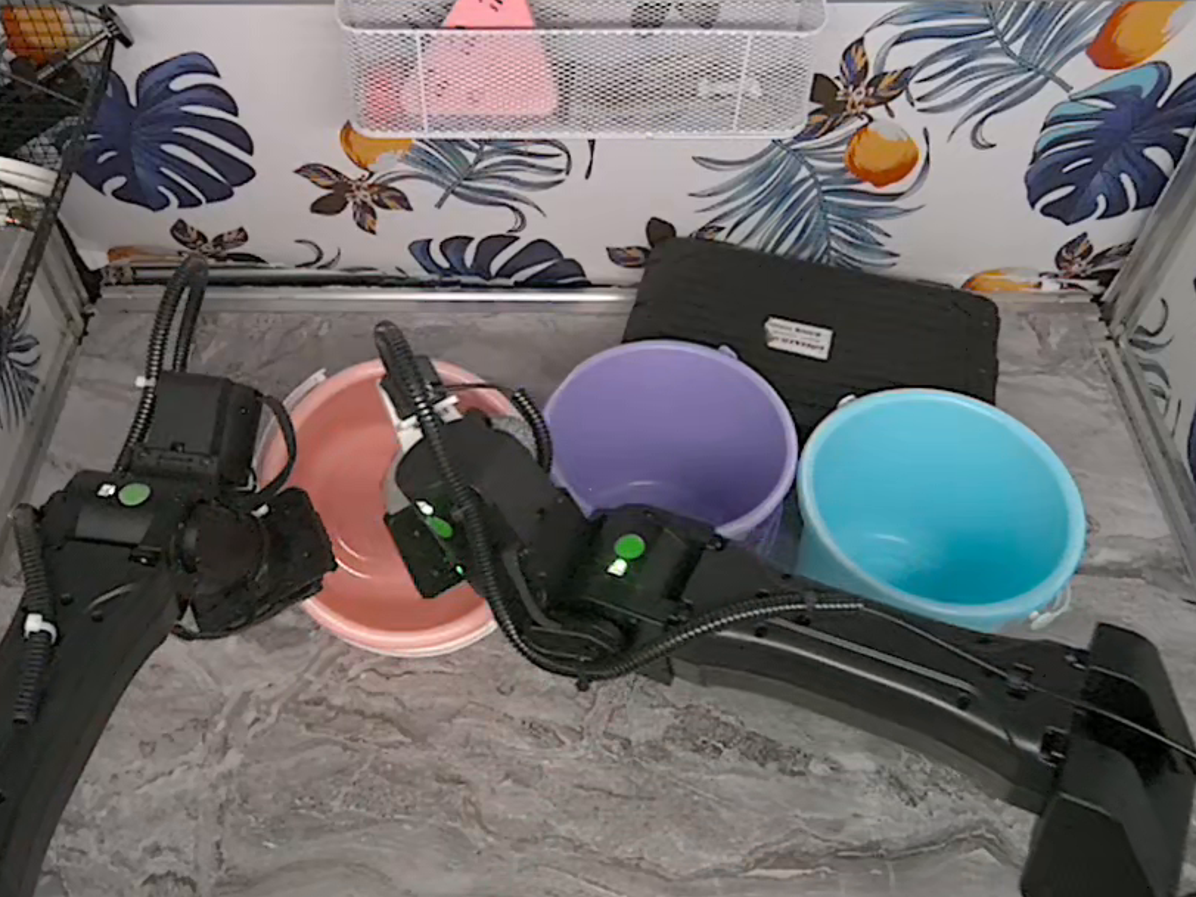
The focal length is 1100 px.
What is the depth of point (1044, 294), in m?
1.281
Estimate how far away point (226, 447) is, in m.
0.652
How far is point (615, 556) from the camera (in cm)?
55.9
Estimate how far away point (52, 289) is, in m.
1.215
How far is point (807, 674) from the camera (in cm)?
50.3
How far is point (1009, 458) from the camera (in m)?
0.888
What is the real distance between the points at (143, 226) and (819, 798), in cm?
92.9
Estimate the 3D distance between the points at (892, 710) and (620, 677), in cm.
12.7
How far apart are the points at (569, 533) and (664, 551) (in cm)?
6.1
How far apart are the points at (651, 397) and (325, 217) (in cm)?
48.4
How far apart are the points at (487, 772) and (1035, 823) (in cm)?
51.1
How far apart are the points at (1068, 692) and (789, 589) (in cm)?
12.7
